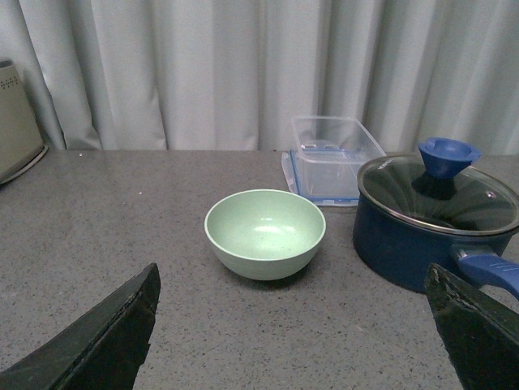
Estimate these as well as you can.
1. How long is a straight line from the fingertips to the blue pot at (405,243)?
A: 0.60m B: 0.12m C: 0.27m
C
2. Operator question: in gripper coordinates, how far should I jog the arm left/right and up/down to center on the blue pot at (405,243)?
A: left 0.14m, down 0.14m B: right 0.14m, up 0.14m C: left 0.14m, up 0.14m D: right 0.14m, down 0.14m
D
